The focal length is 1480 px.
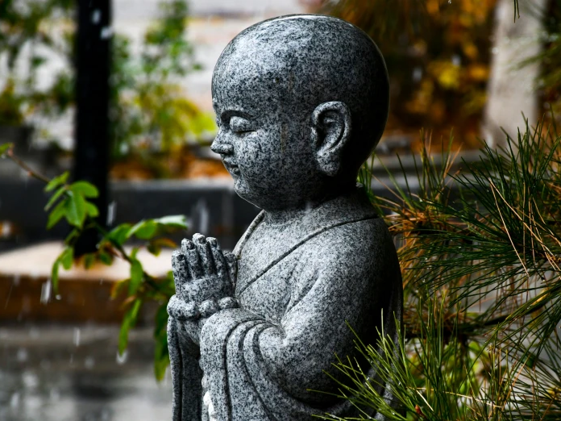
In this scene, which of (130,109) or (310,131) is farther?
(130,109)

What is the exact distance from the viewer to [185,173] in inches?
785

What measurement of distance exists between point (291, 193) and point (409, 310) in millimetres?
1121

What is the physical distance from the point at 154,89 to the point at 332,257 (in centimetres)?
1486

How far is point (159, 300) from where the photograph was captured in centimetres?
613

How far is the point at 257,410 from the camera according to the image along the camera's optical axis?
354cm

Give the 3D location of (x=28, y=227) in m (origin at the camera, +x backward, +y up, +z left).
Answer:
(-16.57, -0.19, 2.81)

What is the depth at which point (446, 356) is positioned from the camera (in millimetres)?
4206

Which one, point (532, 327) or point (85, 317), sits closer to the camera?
point (532, 327)

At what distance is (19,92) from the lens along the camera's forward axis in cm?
1854

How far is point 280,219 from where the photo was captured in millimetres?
3910

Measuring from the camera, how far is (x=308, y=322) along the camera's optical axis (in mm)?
3420

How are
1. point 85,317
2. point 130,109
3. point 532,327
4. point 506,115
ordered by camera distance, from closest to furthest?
point 532,327 → point 85,317 → point 506,115 → point 130,109

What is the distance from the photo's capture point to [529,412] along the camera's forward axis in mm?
4271

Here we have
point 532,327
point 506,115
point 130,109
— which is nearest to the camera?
point 532,327

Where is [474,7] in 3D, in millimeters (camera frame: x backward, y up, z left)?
(-17587, 2404, -2299)

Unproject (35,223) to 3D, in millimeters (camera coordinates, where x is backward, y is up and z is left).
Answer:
(-16399, -138, 2703)

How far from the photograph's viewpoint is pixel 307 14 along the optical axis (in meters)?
3.82

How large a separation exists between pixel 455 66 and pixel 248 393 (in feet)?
61.3

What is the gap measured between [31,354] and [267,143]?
7847mm

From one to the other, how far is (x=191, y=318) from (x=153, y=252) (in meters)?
2.17

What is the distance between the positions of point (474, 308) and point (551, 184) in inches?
167

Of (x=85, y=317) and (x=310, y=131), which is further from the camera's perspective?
(x=85, y=317)
